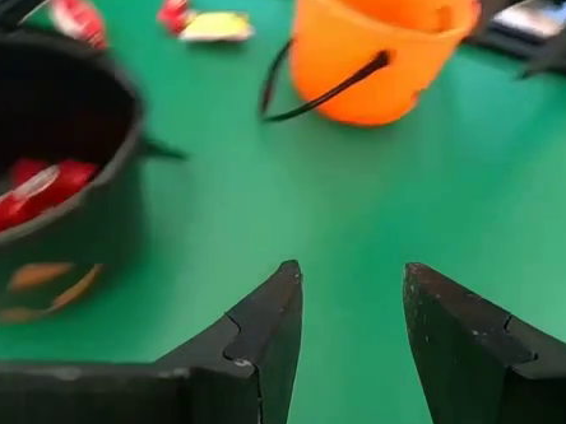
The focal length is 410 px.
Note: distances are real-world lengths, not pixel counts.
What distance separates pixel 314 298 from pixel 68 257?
186 mm

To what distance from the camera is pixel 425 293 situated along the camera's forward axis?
0.084 metres

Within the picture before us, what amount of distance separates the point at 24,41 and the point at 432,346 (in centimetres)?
32.1

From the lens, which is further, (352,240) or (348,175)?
(348,175)

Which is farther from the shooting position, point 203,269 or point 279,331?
point 203,269

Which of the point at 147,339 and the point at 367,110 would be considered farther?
the point at 367,110

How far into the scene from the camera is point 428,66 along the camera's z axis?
38.6cm

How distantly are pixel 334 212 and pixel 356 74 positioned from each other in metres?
0.128

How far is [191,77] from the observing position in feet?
1.547

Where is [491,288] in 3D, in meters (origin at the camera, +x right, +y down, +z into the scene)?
(0.193, 0.071, 0.372)

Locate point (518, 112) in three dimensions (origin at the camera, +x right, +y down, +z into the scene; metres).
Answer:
(0.311, -0.131, 0.528)

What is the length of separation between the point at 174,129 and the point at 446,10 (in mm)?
311

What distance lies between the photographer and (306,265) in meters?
0.358

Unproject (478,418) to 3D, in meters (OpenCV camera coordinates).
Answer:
(0.031, 0.033, 0.064)

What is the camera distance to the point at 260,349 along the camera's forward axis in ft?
0.206

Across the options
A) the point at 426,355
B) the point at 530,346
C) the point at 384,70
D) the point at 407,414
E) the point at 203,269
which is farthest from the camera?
the point at 384,70

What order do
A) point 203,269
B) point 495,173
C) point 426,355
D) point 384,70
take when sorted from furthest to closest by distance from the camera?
1. point 495,173
2. point 384,70
3. point 203,269
4. point 426,355

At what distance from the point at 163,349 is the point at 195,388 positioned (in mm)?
288

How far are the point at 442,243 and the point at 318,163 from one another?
0.147 m

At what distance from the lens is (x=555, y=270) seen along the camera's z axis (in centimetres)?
39.4

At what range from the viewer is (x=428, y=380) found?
8.5 cm

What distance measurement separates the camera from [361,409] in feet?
0.975

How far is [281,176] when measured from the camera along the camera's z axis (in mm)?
409
